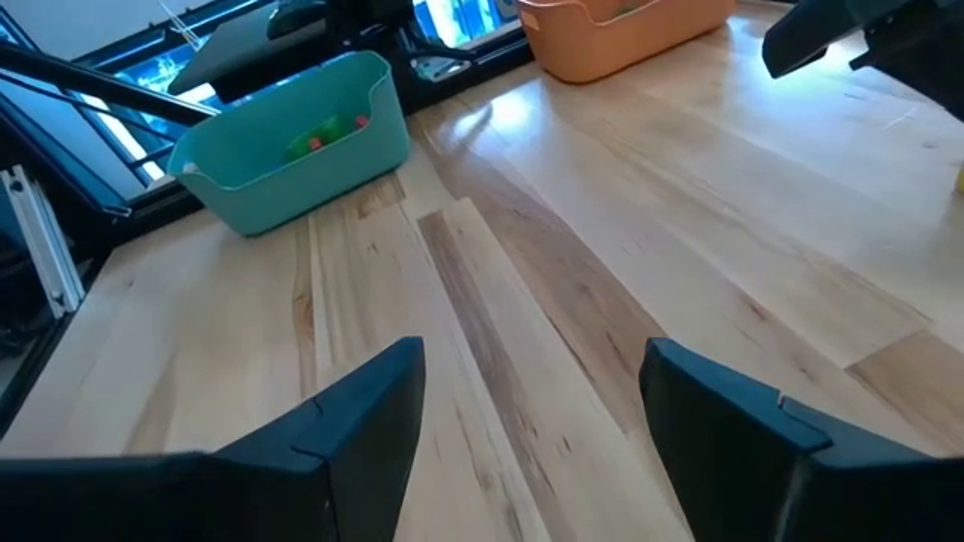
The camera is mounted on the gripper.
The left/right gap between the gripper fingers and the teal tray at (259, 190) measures 204 mm left.
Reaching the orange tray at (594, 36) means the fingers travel 78 mm right, 98 mm up and 378 mm forward.
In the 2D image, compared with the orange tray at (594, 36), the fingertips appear lower.
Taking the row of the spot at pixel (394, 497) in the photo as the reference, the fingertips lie above it.
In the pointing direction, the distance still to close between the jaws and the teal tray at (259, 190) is 308 mm.
